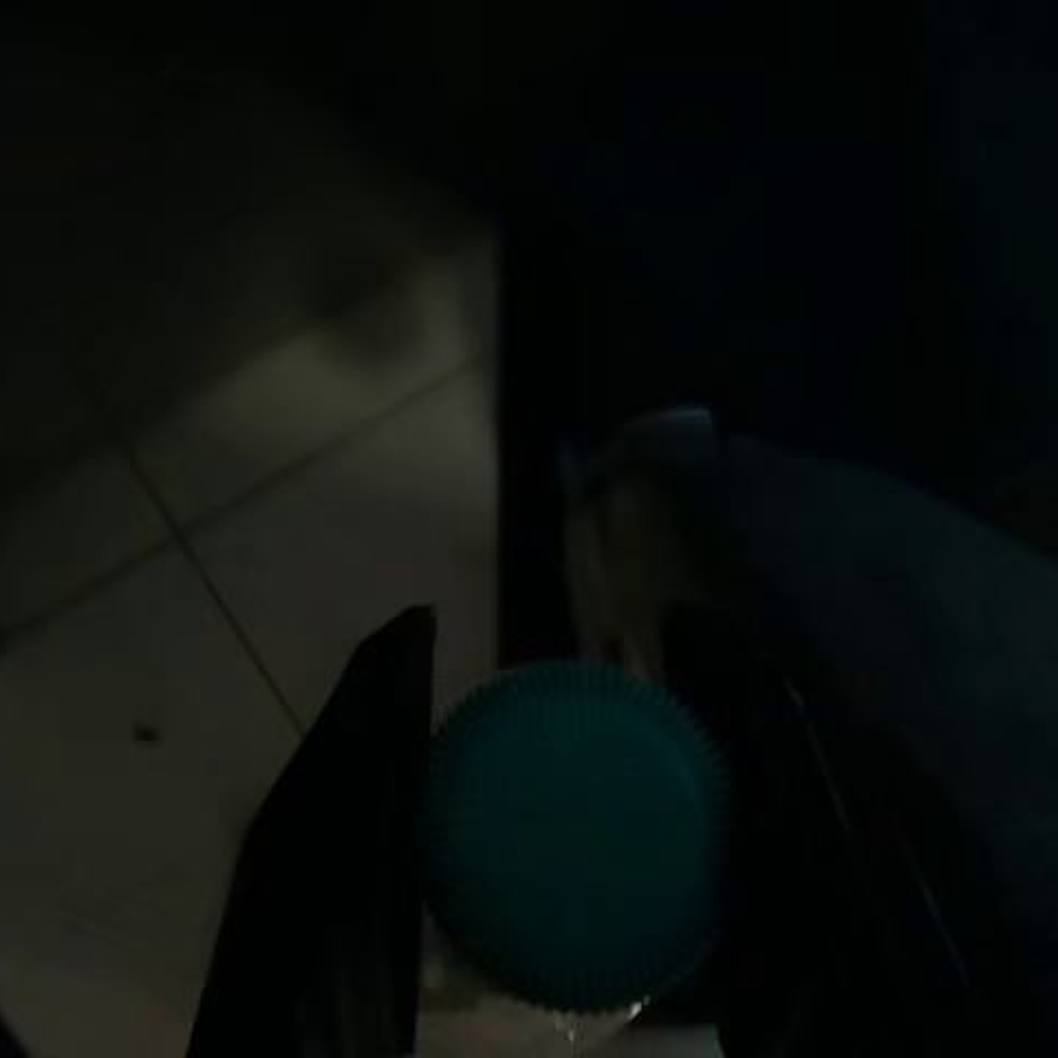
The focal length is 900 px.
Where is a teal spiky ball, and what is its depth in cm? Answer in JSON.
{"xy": [574, 783], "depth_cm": 7.8}
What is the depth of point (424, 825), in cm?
7.8
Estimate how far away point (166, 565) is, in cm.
61.1
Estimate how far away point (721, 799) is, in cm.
7.8
